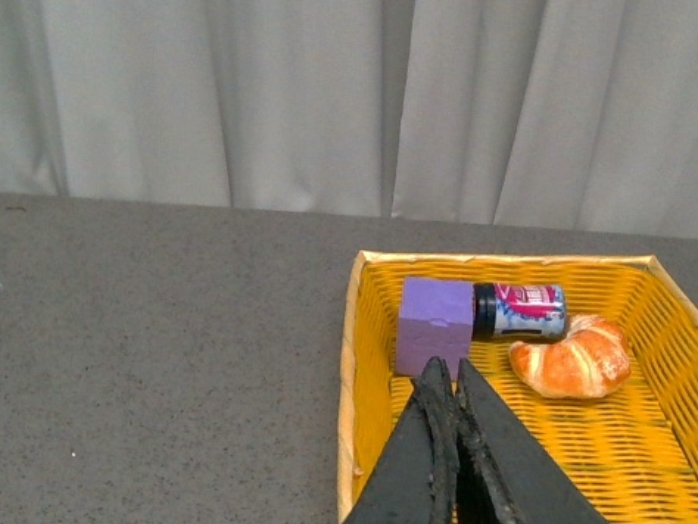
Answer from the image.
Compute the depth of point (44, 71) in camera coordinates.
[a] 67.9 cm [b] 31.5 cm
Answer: a
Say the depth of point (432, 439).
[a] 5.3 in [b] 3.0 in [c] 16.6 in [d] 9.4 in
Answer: b
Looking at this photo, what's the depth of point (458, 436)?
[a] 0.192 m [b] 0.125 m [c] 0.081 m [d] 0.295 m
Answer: c
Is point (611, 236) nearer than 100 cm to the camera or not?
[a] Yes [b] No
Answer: a
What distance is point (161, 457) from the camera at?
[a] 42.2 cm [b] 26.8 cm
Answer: a
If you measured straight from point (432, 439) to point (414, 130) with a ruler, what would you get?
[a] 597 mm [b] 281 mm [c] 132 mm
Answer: a
